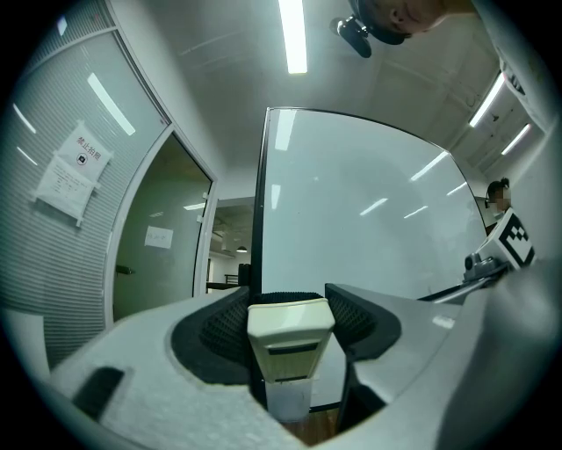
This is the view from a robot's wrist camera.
How far is the spot at pixel 320,280 away from the spot at pixel 300,126, in cm?
~45.2 centimeters.

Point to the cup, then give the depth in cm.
No cup in this image.

Tell which is farther away: the spot at pixel 222,136 or the eraser.
The spot at pixel 222,136.

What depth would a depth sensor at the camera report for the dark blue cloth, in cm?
No dark blue cloth visible.

